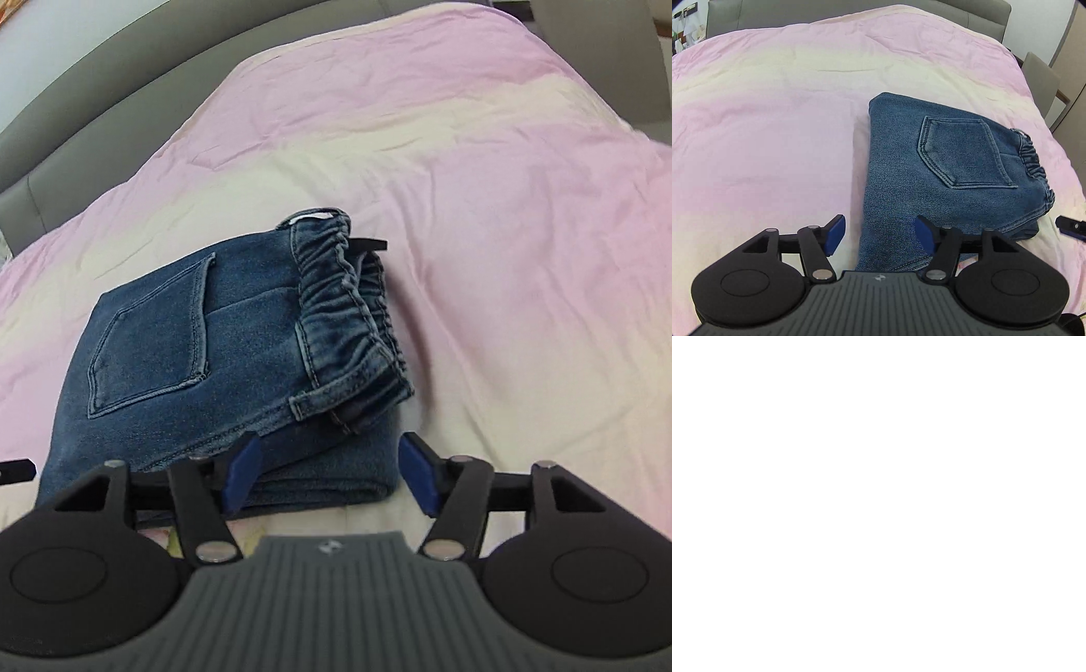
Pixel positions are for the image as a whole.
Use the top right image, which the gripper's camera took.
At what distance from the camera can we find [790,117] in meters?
0.278

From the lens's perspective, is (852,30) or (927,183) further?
(852,30)

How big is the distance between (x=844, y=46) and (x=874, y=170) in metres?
0.464

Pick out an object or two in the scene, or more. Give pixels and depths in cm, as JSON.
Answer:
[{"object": "pink-and-cream bedspread", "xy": [775, 116], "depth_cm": 27.3}, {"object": "jeans", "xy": [940, 165], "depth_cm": 23.3}]

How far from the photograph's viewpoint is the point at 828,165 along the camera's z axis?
251 millimetres

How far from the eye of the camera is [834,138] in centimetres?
27.7

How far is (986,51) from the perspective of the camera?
0.649 meters

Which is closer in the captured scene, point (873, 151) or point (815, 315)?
point (815, 315)

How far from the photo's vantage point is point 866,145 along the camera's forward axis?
28.6 centimetres

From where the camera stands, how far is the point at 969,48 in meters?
0.624

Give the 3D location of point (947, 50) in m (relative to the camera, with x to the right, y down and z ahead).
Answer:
(0.252, -0.471, 0.585)

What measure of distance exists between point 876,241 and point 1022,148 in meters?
0.309

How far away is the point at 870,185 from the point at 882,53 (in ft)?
1.558

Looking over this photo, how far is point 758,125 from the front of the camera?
0.255m

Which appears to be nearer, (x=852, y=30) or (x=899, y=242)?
(x=899, y=242)

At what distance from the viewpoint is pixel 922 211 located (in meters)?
0.186

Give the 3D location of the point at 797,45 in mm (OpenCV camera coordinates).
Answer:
(-254, -379, 430)

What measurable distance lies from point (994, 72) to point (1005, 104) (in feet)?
0.795
